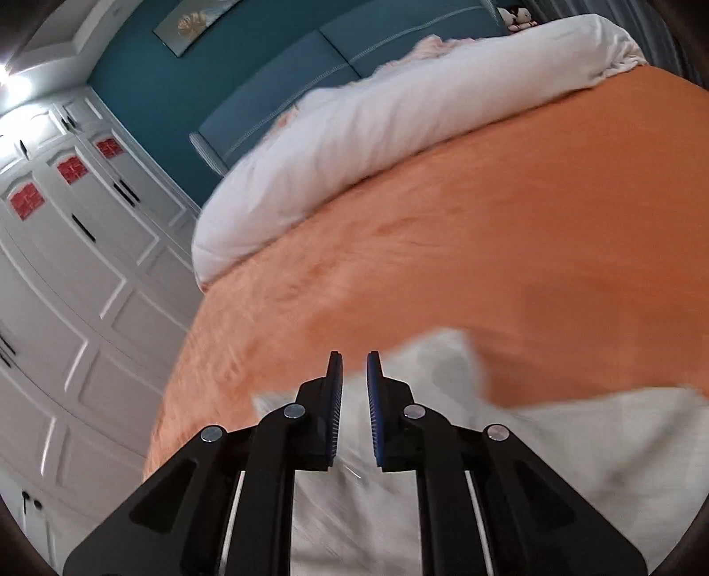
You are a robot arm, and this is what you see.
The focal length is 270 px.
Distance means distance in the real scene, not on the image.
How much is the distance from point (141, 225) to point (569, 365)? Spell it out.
seventy-two inches
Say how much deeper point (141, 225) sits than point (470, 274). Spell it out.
thirty-nine inches
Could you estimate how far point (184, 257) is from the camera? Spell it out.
fifty-eight inches
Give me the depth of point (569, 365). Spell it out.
five inches
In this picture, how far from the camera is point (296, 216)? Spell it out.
twenty-six inches
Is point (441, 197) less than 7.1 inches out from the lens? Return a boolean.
false
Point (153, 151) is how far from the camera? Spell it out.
fifty-four inches
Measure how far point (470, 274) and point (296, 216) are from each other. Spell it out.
twenty inches
